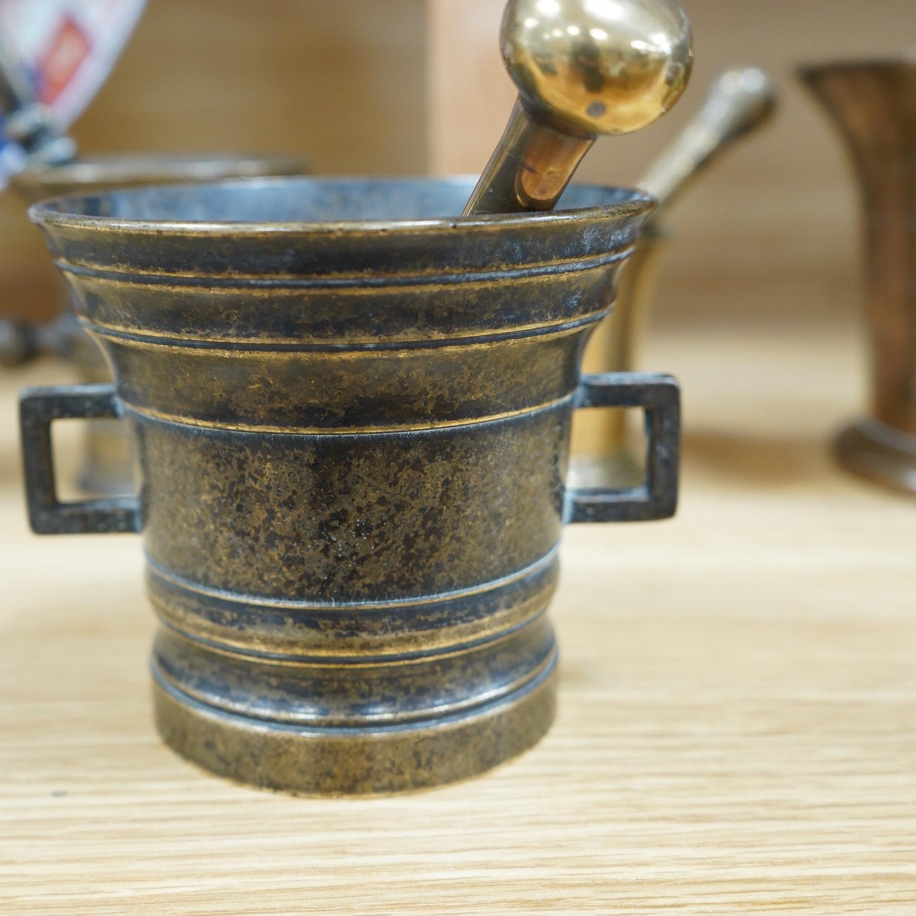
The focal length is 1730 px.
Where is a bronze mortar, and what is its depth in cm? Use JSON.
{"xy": [345, 456], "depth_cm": 36.1}
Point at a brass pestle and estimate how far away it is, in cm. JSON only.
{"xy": [579, 74], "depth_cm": 33.0}
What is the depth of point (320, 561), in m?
0.367
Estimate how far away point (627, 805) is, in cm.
38.0
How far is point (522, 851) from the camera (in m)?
0.365
